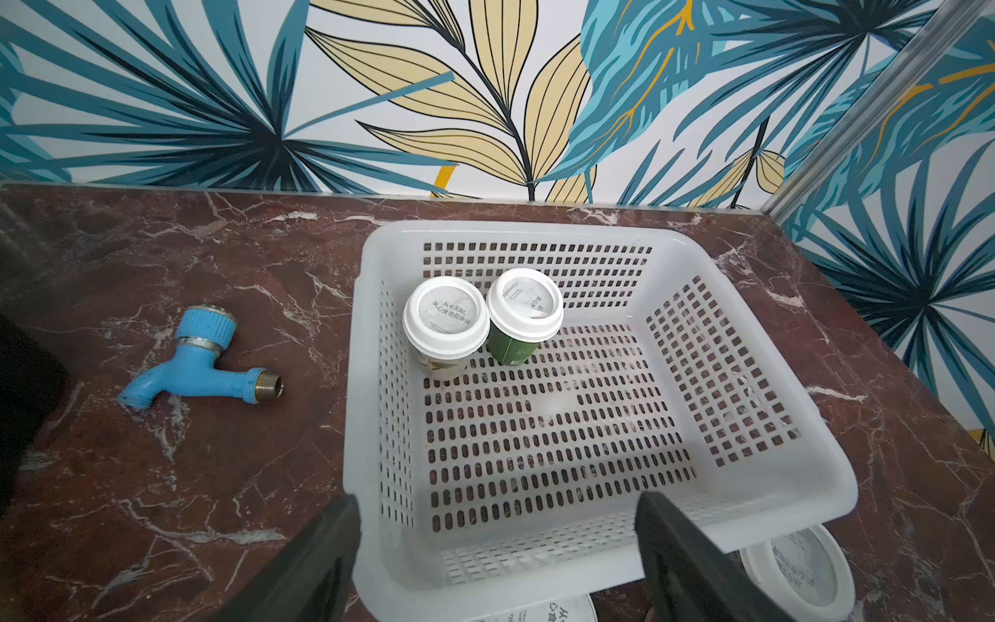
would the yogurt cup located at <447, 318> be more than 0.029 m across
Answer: Yep.
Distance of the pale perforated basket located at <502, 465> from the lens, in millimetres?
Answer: 303 mm.
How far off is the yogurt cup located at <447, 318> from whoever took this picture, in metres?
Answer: 0.297 m.
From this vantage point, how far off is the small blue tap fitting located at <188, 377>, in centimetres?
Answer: 27.7 cm.
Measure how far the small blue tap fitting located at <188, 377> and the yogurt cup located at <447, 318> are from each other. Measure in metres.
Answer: 0.209 m.
